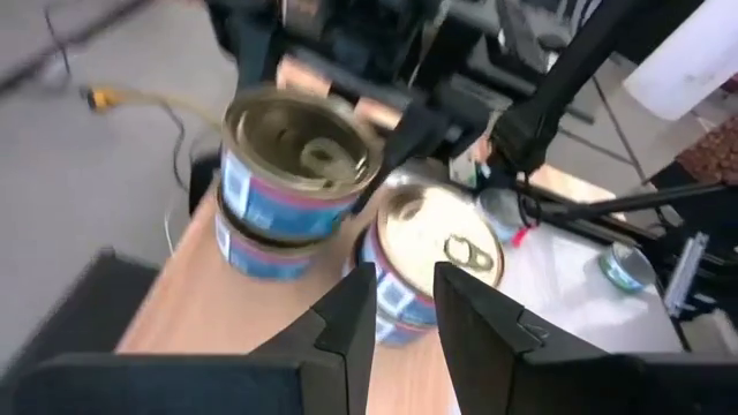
the tin at 629,271 depth (m) = 0.62
the can at 301,156 width (m) = 0.07
